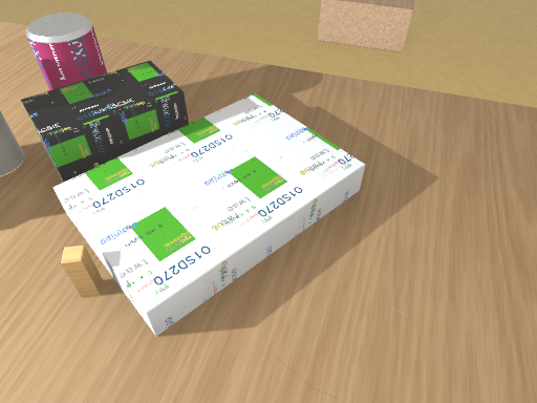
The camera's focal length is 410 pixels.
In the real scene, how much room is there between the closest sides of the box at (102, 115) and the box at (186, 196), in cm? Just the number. 0.7
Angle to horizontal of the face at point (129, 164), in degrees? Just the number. 0
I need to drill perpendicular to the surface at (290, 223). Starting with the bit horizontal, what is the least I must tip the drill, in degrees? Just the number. 1
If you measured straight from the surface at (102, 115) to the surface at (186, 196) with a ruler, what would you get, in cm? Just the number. 11.9
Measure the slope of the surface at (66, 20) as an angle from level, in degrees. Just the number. 0
